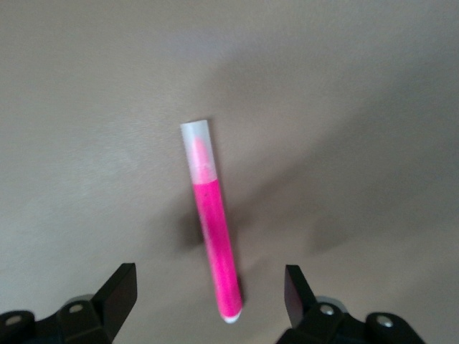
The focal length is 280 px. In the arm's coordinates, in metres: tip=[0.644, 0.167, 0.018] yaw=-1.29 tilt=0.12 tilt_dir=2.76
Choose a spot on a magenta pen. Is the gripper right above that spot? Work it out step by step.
Magenta pen: at (211, 231)
Where the gripper would land: (215, 264)
Error right in the picture ≈ -0.001 m
Error up in the picture ≈ 0.023 m
Picture right, in the arm's axes = (cos(yaw), sin(yaw)) = (cos(-1.29), sin(-1.29)) = (0.277, -0.961)
Picture up, in the arm's axes = (-sin(yaw), cos(yaw)) = (0.961, 0.277)
Move = error right × picture right + error up × picture up = -0.001 × (0.277, -0.961) + 0.023 × (0.961, 0.277) = (0.022, 0.007) m
New position = tip + move = (0.644, 0.167) + (0.022, 0.007) = (0.666, 0.174) m
Distance to move = √(0.022² + 0.007²) = 0.023 m
Lined up (within 0.02 m)? 0.023 ≥ 0.02, so no
